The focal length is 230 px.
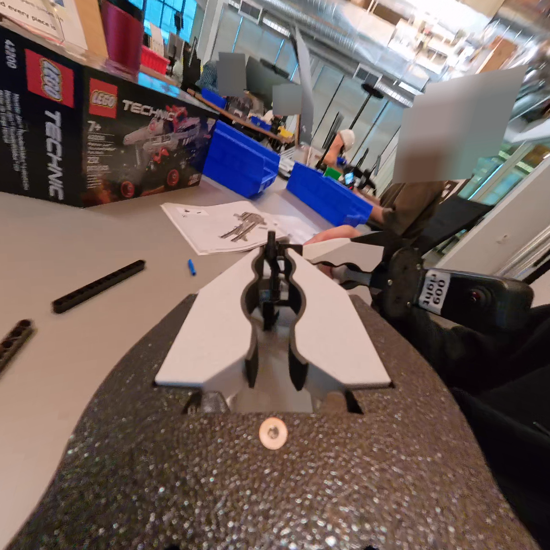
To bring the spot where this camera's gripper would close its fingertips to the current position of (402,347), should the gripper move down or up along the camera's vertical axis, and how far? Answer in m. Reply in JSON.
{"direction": "down", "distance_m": 0.038}

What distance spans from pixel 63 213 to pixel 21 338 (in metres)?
0.168

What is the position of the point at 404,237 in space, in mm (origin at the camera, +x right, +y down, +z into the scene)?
(621, -183, 1111)

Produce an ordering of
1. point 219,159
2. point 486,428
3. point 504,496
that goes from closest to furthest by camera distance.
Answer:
1. point 504,496
2. point 486,428
3. point 219,159

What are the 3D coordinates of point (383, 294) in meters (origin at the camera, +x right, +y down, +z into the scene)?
(0.105, 0.019, 0.223)

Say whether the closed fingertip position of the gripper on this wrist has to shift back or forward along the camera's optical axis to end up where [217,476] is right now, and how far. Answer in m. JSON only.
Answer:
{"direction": "back", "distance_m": 0.109}

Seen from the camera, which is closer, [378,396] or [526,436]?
[378,396]

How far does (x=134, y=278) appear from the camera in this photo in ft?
0.744

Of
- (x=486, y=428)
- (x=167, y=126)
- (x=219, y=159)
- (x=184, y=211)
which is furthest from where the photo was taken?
(x=219, y=159)

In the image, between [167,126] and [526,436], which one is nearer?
[526,436]

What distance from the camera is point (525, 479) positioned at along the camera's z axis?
7.37 inches

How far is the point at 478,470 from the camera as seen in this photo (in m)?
0.048

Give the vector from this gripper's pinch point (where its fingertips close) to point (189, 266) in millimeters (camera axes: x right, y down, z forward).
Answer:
(-103, 4, 125)

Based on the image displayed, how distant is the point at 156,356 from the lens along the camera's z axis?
0.071m

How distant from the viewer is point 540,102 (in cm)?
302.6

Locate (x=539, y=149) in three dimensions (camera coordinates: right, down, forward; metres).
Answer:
(4.258, -2.029, 3.718)

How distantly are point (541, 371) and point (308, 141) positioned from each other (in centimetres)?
134.0

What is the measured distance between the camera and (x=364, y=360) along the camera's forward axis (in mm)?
70

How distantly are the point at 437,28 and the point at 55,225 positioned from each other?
5.033 m

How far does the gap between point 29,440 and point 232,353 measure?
13.6 centimetres

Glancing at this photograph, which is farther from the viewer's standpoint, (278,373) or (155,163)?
(155,163)

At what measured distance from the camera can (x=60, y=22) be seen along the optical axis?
0.900 ft

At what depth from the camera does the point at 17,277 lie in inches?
6.98

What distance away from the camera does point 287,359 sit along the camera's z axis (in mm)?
236

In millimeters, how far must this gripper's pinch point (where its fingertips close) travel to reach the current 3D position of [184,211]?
280

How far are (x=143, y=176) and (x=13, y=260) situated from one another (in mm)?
197

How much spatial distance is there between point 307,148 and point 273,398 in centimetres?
135.5
